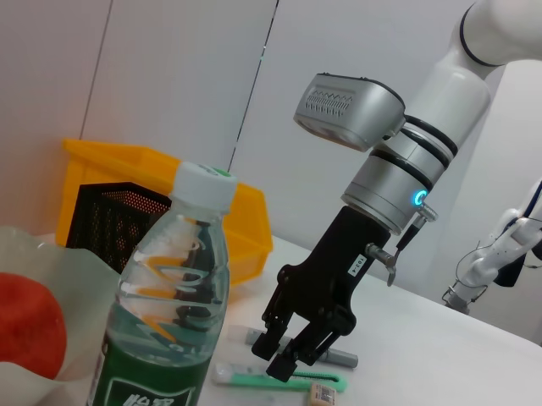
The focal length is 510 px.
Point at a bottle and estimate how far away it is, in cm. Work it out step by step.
Position in the image: (168, 309)
Opposite edges: (120, 279), (225, 305)
Apparent size = √((225 - 120)² + (305 - 279)²) = 108 px
True size ≈ 5.5 cm
Distance = focal length · true size / apparent size = 510 · 5.5 / 108 = 26.0 cm
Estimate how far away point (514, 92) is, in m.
2.227
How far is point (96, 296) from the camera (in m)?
0.406
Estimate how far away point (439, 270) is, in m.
2.406
